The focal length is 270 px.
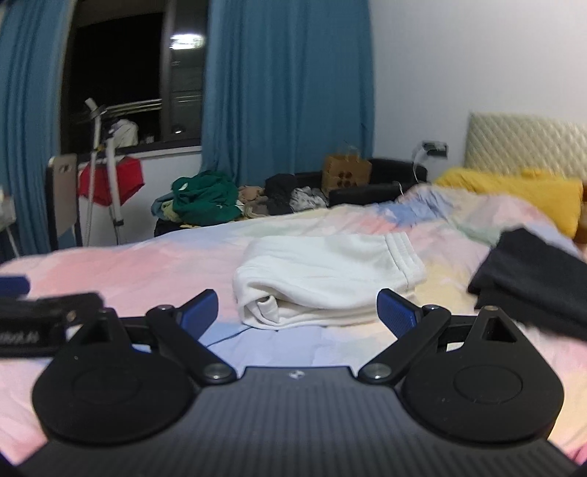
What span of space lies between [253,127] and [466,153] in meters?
1.403

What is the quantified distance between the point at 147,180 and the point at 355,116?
1.685 meters

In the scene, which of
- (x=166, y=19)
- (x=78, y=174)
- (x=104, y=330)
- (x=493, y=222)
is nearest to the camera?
(x=104, y=330)

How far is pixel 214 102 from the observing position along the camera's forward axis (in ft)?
5.316

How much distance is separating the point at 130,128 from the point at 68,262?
5.251 ft

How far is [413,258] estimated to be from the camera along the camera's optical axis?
0.440m

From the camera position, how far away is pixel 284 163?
201.1 cm

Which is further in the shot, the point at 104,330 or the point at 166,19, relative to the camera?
the point at 166,19

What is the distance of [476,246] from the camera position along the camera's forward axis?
24.39 inches

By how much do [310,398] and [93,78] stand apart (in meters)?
2.496

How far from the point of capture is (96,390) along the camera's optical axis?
0.136 feet

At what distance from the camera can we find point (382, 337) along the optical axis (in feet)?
1.208

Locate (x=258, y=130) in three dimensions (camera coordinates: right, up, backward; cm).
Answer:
(-29.6, 74.9, -185.0)

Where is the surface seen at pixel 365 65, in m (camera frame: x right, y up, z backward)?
(0.544, 1.421, -1.936)

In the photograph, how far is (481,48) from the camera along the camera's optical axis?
1041 mm

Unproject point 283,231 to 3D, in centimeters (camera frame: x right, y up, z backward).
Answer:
(-4.4, 1.1, -73.9)

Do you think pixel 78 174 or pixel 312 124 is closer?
pixel 78 174

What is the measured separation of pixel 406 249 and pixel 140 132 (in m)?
2.060

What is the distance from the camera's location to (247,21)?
1496 mm

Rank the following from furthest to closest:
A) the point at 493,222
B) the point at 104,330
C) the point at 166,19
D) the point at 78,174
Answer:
1. the point at 166,19
2. the point at 78,174
3. the point at 493,222
4. the point at 104,330

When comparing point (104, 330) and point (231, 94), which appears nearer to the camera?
point (104, 330)

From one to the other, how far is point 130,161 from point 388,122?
1834mm

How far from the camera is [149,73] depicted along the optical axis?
1.606 metres
